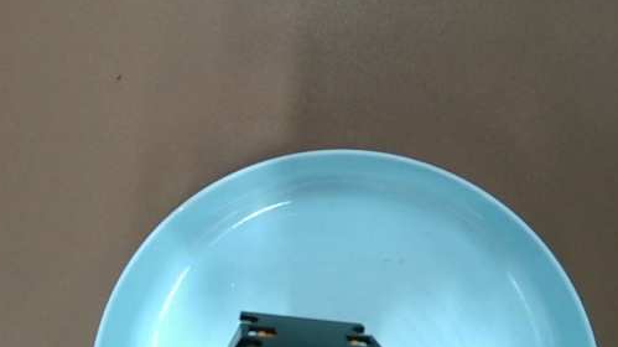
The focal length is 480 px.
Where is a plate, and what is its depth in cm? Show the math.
Location: (382, 242)
Opposite edges: (121, 275), (587, 321)
Size in pixels = √((587 - 121)² + (321 - 275)²) = 468 px
Real size ≈ 16.8 cm
Distance from the camera = focal length · real size / size in pixels = 480 · 16.8 / 468 = 17.2 cm
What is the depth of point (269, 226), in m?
0.180
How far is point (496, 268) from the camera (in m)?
0.177
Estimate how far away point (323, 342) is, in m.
0.112
